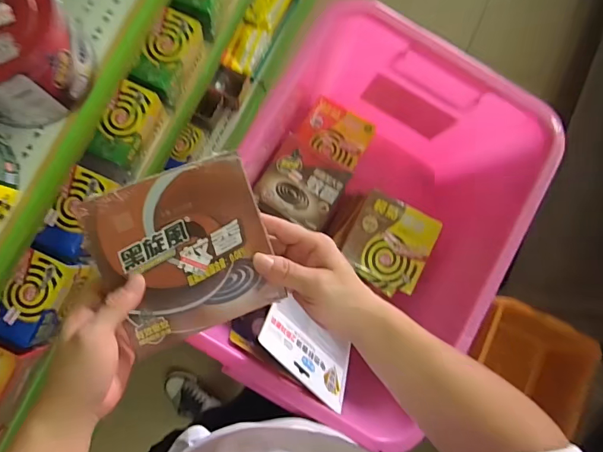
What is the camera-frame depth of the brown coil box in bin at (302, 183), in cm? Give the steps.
Edges: (319, 153), (282, 218)
Real size parallel to the image plane ≈ 13.4 cm
Size in the image = √((319 - 282)² + (218 - 153)²) = 75 px
Focal length ≈ 410 px
Distance from the camera = focal length · real size / size in the image = 410 · 13.4 / 75 = 73.3 cm
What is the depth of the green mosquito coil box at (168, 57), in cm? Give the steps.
Edges: (191, 16), (151, 90)
Real size parallel to the image plane ≈ 15.0 cm
Size in the image = √((191 - 151)² + (90 - 16)²) = 84 px
Distance from the camera = focal length · real size / size in the image = 410 · 15.0 / 84 = 73.2 cm
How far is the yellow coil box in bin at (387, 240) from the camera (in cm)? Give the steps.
Edges: (343, 224), (425, 265)
Real size parallel to the image plane ≈ 15.3 cm
Size in the image = √((425 - 343)² + (265 - 224)²) = 92 px
Distance from the camera = focal length · real size / size in the image = 410 · 15.3 / 92 = 68.2 cm
